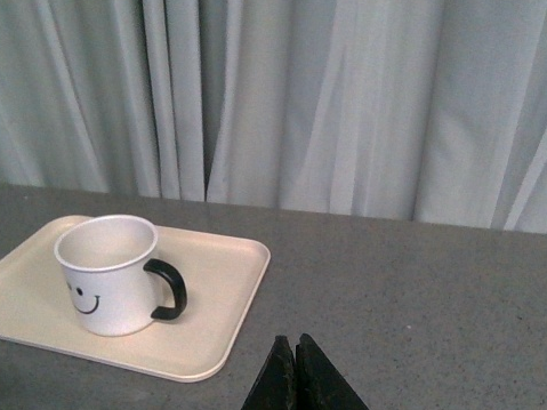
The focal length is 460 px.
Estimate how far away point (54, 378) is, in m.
0.399
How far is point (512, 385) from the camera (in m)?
0.386
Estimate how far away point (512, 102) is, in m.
0.487
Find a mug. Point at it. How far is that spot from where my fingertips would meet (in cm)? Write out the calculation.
Where the fingertips would meet: pixel (292, 348), depth: about 10.0 cm
Mug: pixel (105, 255), depth: about 46.6 cm
Ahead = object depth - fingertip depth = 46.6 - 10.0 = 36.6 cm
Right of the fingertips: about -16.3 cm
Down from the fingertips: about -1.3 cm
Total distance = sqrt(ahead^2 + right^2 + down^2) = sqrt(36.6^2 + (-16.3)^2 + (-1.3)^2) = 40.1 cm
